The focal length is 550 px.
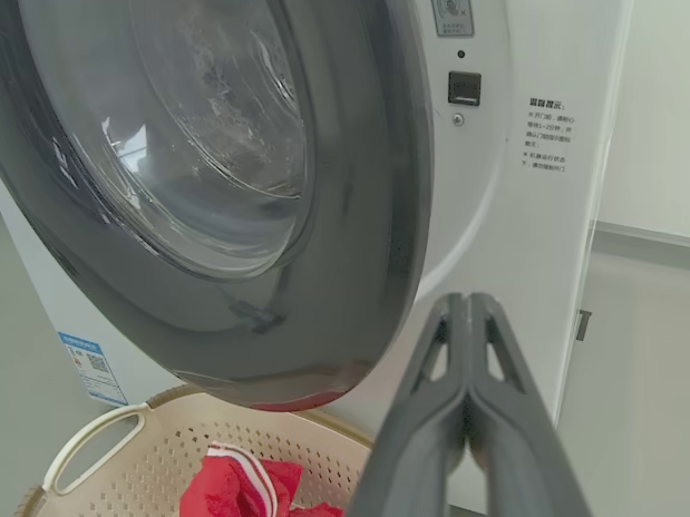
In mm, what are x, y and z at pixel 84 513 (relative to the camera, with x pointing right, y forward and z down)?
(-222, 511, 220)

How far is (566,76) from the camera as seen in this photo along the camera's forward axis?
289mm

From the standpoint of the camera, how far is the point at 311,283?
334 mm

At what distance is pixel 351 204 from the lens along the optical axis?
27.3 centimetres

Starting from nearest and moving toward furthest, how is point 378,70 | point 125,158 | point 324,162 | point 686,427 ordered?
point 378,70
point 324,162
point 125,158
point 686,427

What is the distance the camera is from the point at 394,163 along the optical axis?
239 millimetres

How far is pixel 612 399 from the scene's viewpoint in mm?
681

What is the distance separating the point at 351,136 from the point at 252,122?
227 millimetres

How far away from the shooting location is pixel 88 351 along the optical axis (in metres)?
0.674

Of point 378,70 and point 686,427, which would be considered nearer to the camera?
point 378,70

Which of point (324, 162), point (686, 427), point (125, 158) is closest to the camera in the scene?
point (324, 162)

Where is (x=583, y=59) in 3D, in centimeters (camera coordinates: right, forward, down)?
(12.8, 28.1, -10.9)

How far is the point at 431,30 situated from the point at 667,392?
60.9cm

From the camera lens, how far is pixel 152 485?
0.571 meters

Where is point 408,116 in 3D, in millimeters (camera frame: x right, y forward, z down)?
(26, 225, -58)

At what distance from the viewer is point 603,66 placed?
10.95 inches

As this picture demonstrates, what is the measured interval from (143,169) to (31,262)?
0.205 meters

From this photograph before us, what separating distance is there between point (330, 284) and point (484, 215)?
0.381ft

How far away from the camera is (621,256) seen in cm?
95.1

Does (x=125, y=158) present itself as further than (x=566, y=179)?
Yes

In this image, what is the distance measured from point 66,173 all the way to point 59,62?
0.291 feet

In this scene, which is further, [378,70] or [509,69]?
[509,69]

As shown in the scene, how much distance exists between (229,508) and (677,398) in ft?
1.864
